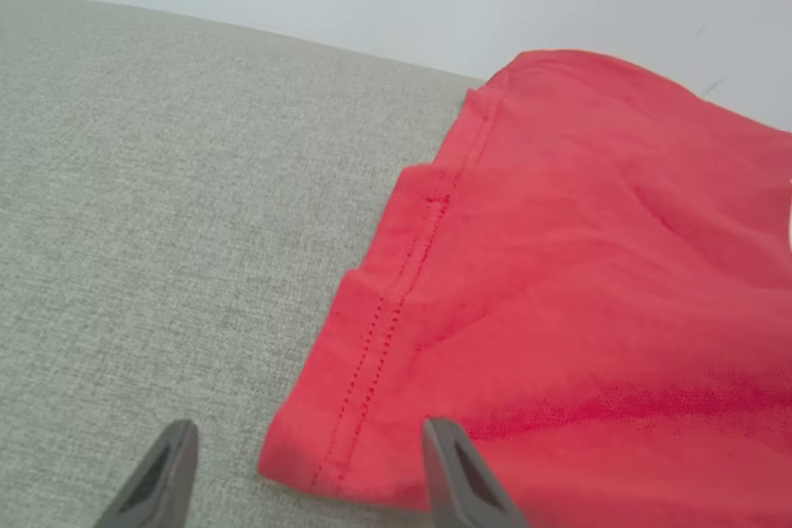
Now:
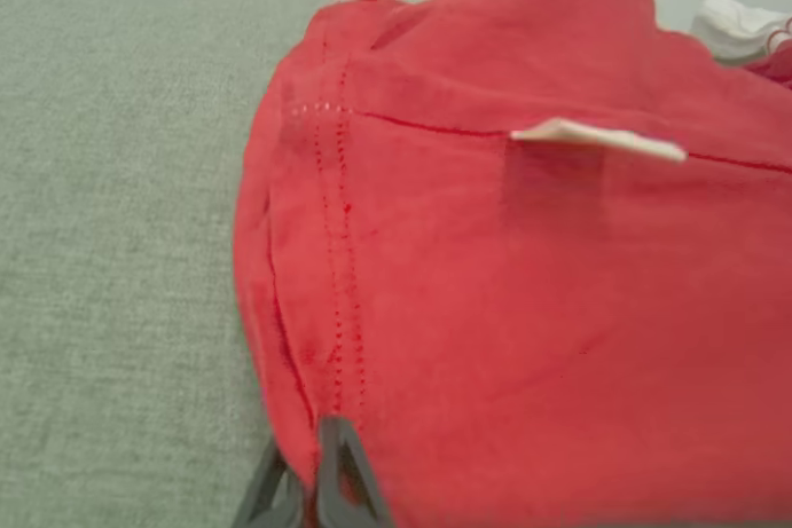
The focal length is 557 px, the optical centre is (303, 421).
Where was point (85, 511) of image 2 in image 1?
[297, 518]
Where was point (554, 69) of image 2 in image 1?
[696, 194]
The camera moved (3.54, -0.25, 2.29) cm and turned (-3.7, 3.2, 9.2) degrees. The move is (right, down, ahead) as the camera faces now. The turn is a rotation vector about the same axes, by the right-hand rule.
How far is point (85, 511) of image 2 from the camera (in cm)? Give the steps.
Same point in image 1: (297, 518)
Lens distortion: small
Corrected for the turn = (297, 518) rotated by (3.7, -3.2, -9.2) degrees = (279, 484)
Disparity in x = 279 - 85 = 194 px
Pixels from centre = 279 - 303 = -24 px
Depth = (focal length * move right - pixels from centre * move ahead) / disparity = (557 * 3.54 - (-24) * 2.29) / 194 = (1971.78 - (-54.96)) / 194 = 2026.74 / 194 = 10.4 cm
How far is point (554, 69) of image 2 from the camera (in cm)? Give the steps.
Same point in image 1: (696, 194)
Lens distortion: too large to triangulate
Depth by eye ~ 17.7 cm
